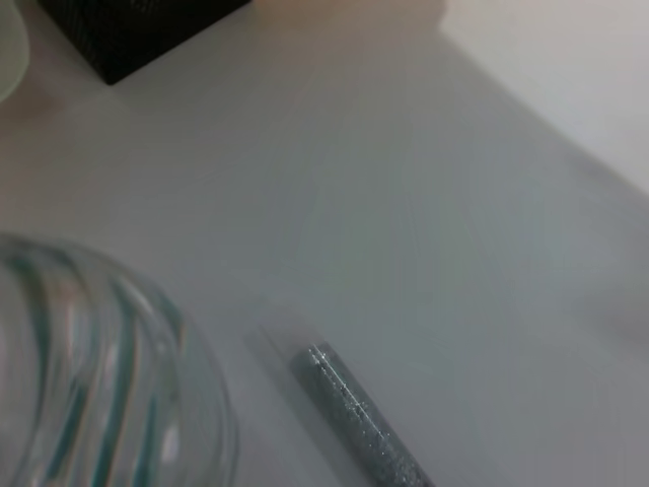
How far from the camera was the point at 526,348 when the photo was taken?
218 millimetres

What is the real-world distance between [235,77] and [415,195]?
3.30 inches

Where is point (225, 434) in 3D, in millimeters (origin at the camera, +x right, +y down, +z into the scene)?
(-29, 60, 196)

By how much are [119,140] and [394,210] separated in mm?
105

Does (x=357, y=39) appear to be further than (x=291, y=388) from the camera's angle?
Yes

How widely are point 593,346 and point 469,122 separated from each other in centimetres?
9.7

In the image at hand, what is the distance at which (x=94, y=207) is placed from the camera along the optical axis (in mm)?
218

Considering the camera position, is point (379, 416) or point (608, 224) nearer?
point (379, 416)

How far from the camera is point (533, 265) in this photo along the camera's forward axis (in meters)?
0.229

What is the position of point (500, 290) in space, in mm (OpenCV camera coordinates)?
(66, 16, 224)

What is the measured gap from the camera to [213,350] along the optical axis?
0.205 metres

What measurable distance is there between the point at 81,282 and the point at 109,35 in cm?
8.5

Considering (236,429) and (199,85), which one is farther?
(199,85)

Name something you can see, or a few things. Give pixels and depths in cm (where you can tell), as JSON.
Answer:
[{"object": "glue", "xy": [360, 427], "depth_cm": 20.2}, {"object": "bottle", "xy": [101, 374]}]

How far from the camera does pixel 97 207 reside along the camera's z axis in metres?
0.218

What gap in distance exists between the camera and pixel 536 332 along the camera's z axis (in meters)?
0.220

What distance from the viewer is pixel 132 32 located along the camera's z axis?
0.719 ft

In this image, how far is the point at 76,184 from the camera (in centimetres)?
22.0
